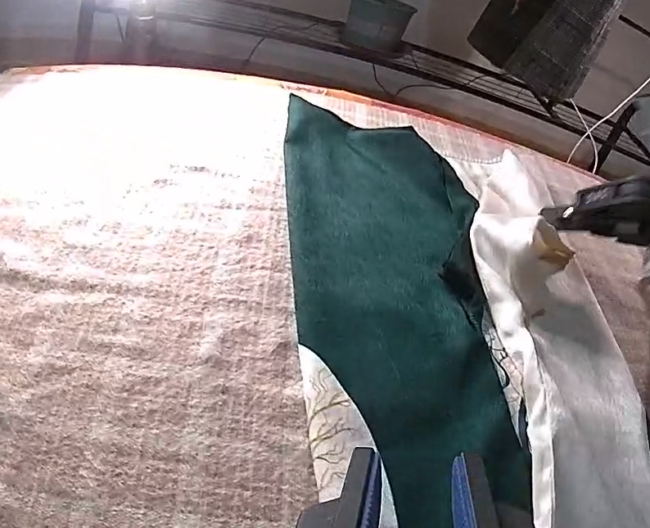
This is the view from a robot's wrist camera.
<question>Estimate depth: the metal rack at pixel [414, 59].</question>
<answer>Roughly 109.3cm.</answer>
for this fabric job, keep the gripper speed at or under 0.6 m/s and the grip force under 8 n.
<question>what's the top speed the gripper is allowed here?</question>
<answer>the gripper can go up to 0.6 m/s.</answer>
<question>Looking at this photo, what's the depth of the point at pixel [29, 345]?</question>
<answer>Roughly 23.4cm.</answer>
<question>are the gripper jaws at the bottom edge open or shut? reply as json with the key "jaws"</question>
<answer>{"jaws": "open"}</answer>
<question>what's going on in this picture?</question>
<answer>pieces of dark green and shiny white fabric lie on a beige cloth-covered surface, with gripper jaws at the bottom edge, a dark tool by the white fabric on the right, and a rack in the background.</answer>
<question>Please report the distance between the lens and the point at [561, 477].</question>
<answer>Roughly 23.2cm.</answer>
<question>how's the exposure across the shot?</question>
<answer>the upper left is badly blown out by a bright light, while the rest is easier to see.</answer>
